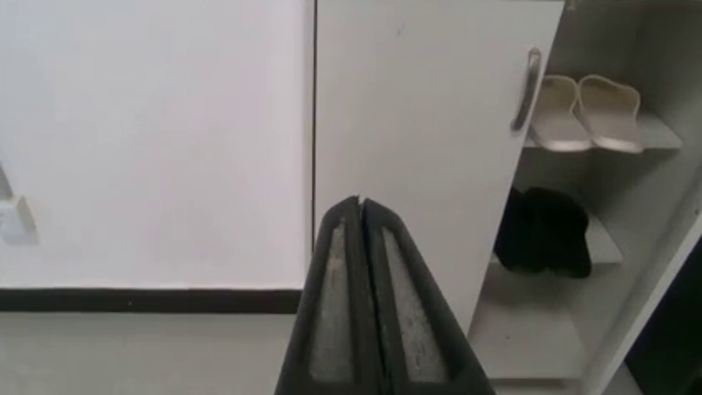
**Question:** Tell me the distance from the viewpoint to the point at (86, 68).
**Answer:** 801 mm

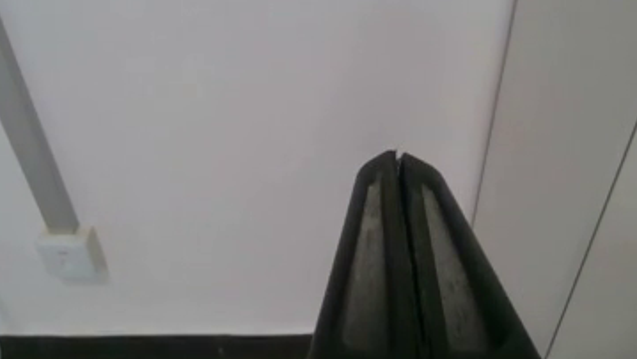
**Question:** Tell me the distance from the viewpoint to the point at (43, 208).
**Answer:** 732 mm

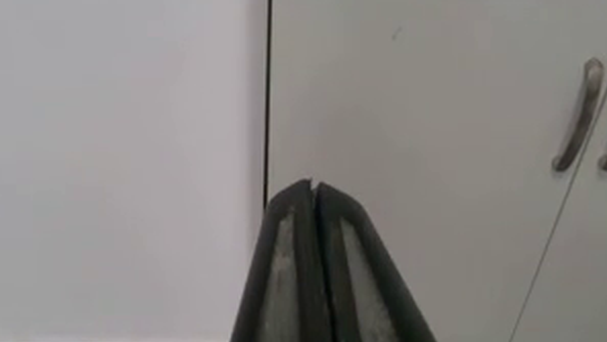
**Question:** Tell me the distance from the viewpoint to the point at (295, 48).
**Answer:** 430 mm

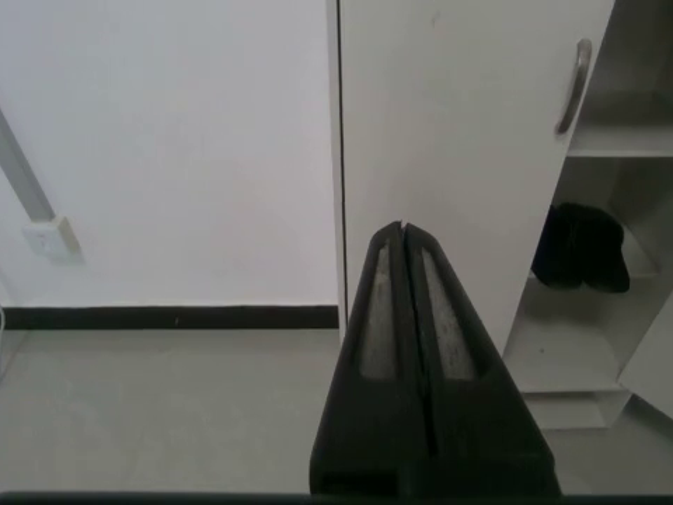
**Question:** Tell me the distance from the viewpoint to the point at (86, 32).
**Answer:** 658 mm

